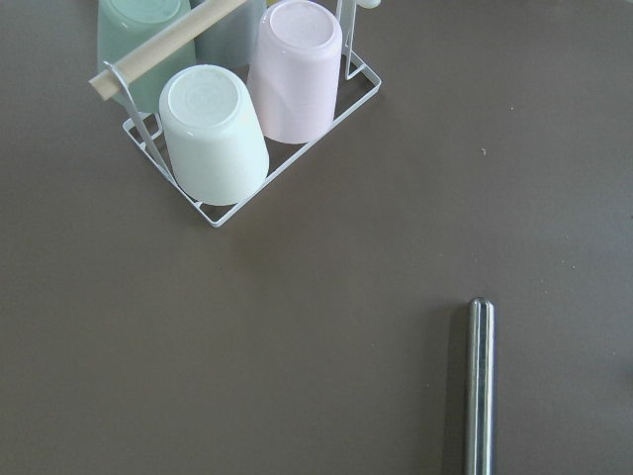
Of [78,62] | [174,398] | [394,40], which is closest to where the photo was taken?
[174,398]

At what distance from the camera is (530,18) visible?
1.740 feet

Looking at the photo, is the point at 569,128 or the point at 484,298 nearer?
the point at 484,298

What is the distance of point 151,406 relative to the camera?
15.58 inches

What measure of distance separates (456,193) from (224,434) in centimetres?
32.0

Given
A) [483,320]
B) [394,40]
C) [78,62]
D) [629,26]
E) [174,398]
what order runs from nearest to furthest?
[174,398] < [483,320] < [78,62] < [394,40] < [629,26]

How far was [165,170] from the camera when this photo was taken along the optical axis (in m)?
0.430

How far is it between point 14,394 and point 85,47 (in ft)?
1.094

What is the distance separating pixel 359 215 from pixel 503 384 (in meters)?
0.211

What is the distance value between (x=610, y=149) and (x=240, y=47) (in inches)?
16.17

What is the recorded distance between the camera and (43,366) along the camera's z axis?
393 millimetres

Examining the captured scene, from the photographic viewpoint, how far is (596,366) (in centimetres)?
44.8

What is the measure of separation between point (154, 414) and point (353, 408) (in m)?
0.173

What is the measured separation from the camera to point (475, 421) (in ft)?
1.328

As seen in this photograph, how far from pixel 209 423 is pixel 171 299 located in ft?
0.371

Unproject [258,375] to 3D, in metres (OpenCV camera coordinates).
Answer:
(-0.052, 0.121, 0.411)

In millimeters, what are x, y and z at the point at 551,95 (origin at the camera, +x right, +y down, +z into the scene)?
(261, -161, 510)

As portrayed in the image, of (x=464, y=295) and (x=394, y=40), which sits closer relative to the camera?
(x=464, y=295)

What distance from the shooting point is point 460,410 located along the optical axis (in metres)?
0.424

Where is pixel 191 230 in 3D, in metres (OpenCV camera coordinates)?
(-0.118, -0.009, 0.433)

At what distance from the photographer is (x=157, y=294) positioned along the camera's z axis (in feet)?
1.368

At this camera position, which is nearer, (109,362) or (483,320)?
(109,362)

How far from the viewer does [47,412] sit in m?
0.385
